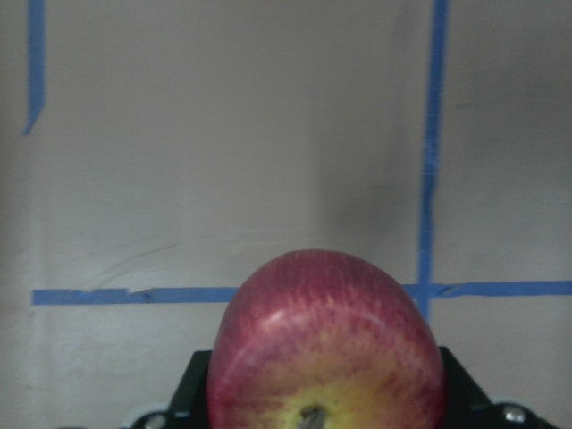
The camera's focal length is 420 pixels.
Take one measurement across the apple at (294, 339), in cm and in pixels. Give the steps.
Actual size ≈ 7.0 cm
Edges: (216, 339), (433, 339)
Size in pixels = 433 - 216 = 217 px
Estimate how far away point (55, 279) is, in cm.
26.9
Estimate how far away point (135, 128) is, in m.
0.263
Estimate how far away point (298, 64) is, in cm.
26.5
